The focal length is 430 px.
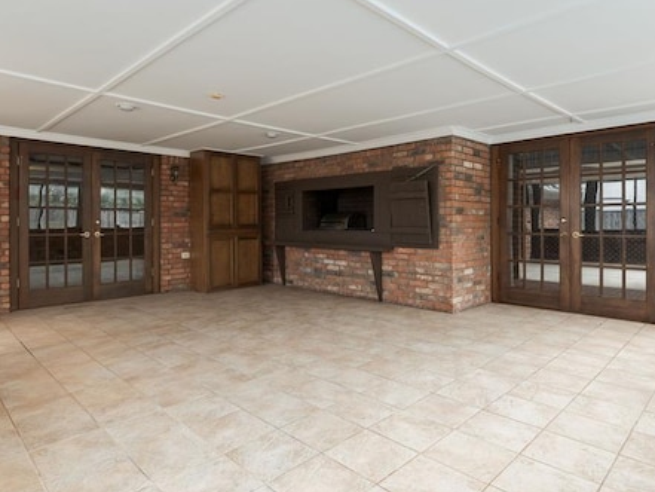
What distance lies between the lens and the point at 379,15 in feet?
7.87

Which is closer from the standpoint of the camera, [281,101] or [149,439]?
[149,439]

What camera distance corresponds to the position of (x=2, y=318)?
5095mm

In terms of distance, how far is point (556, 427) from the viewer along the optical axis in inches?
98.2

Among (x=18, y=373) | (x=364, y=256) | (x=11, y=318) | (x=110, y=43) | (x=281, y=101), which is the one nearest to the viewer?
(x=110, y=43)

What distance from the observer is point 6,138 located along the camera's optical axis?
5343 mm

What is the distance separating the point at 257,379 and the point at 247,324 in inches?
65.9

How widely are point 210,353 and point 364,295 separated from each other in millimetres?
3061

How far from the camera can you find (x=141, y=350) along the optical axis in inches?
152

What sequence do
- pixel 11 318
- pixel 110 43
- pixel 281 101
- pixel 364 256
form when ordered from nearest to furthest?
pixel 110 43
pixel 281 101
pixel 11 318
pixel 364 256

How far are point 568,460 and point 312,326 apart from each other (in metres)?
2.90

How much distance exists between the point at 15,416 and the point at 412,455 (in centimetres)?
230

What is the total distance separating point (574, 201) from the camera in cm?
524

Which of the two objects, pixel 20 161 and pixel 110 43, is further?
pixel 20 161

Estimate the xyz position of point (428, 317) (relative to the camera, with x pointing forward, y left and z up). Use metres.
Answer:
(5.14, -1.18, -0.82)

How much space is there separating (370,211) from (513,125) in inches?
99.5

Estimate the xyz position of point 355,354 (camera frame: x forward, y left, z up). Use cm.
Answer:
(376, -24, -92)

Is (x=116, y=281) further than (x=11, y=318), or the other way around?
(x=116, y=281)

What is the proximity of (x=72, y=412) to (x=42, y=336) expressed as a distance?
2118mm

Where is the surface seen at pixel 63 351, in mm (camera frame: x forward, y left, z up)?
(3815, 2332, -919)

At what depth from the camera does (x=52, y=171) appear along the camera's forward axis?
574cm

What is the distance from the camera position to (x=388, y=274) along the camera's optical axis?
19.8ft

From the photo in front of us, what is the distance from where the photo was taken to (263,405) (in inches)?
108
